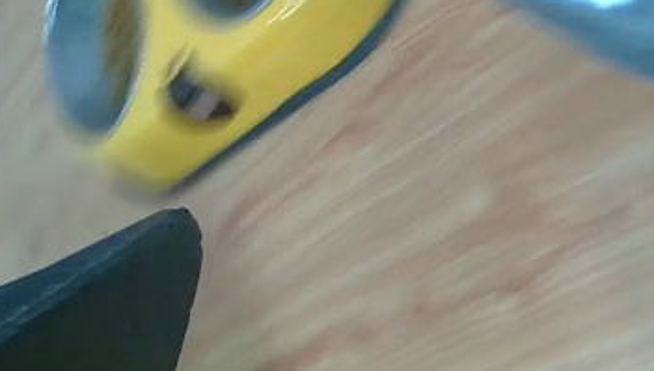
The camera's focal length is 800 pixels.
From where the camera stands, is the spot at [524, 103] or the spot at [241, 112] closer? Reply in plain English. Answer: The spot at [524, 103] is in front.
From where the camera stands, is the spot at [535, 178] or the spot at [68, 336] closer? Reply in plain English. Answer: The spot at [68, 336] is in front.
From where the camera stands, is the spot at [474, 271] or the spot at [94, 351] closer? Reply in plain English. Answer: The spot at [94, 351] is in front.
Distance of the spot at [535, 178] relative to the spot at [477, 288]? Reply in plain English. Answer: 6 centimeters or so.
I'm wondering how far the spot at [68, 336] is from the spot at [524, 103]. Reply in plain English. Answer: Around 28 centimeters, point to point.
